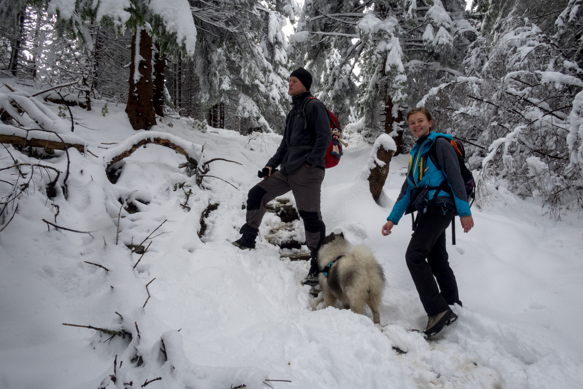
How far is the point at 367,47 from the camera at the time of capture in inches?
306

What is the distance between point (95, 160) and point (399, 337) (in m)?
3.93

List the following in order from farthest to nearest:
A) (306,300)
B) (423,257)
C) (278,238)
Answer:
(278,238) → (306,300) → (423,257)

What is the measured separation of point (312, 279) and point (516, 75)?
15.4ft

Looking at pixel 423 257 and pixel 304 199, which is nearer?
pixel 423 257

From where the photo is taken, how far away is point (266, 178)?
11.2 feet

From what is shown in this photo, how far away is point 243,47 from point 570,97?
7.10 metres

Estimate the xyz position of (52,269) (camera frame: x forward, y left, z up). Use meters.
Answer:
(1.82, 1.73, -0.55)

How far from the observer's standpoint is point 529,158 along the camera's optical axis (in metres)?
4.13

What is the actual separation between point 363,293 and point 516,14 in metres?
8.52

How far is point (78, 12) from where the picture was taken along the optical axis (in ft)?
11.2

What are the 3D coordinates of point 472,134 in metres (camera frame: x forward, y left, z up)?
(7.40, -5.36, 1.78)

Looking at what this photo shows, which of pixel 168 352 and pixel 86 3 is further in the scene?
pixel 86 3

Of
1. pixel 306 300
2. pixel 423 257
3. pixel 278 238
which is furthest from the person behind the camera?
pixel 278 238

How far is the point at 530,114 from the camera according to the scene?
3.88 m

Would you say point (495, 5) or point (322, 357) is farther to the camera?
point (495, 5)

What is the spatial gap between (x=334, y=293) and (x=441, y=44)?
27.8ft

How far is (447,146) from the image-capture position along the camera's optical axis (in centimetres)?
228

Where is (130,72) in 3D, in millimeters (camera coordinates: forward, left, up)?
(5288, 3397, 2568)

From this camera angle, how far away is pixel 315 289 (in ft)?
10.7

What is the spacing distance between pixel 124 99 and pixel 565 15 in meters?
10.7

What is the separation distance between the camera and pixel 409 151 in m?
10.2

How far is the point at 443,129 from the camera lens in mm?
6641
